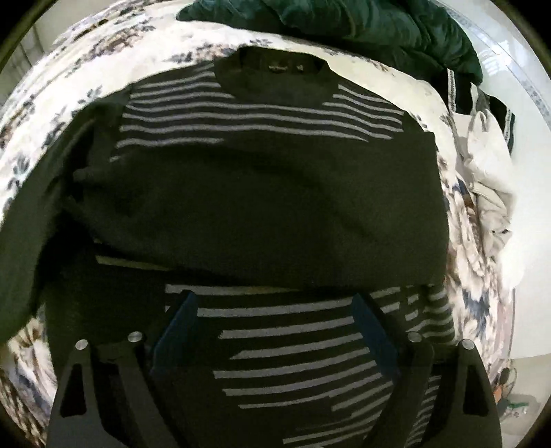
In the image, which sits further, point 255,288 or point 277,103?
point 277,103

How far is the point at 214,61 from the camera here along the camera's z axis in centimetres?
23.2

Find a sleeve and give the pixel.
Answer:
(24, 234)

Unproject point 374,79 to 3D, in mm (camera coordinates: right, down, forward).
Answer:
(204, -313, 311)

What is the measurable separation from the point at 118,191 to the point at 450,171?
0.52m

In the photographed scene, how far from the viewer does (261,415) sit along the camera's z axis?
0.456 feet

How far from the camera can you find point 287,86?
0.776 feet

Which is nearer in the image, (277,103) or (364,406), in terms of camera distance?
(364,406)

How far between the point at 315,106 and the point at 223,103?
115 millimetres

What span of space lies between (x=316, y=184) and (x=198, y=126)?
141 mm

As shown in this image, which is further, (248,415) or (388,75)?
(388,75)

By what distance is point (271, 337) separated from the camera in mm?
164

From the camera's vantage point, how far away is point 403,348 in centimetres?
6.3

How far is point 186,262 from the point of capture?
15.8cm

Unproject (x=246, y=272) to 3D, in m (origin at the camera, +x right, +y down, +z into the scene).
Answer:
(-0.022, 0.031, 0.165)

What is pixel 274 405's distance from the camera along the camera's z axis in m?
0.15

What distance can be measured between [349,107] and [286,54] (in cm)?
14.0

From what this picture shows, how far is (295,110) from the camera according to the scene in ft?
0.74
